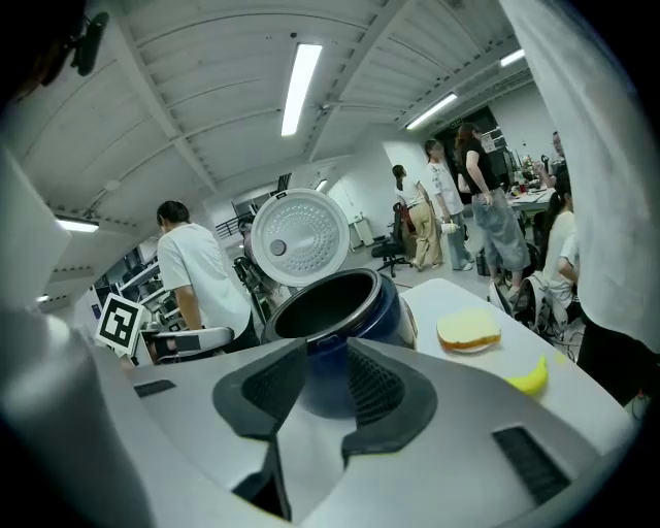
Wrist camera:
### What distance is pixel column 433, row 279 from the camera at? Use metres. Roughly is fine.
0.55 m

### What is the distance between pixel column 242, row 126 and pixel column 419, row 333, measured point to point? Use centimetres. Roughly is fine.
265 cm

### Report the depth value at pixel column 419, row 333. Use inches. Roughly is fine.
14 in

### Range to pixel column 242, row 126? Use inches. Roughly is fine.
60 in

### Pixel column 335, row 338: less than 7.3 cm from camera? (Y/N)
N

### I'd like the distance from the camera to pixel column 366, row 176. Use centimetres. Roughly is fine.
331 cm

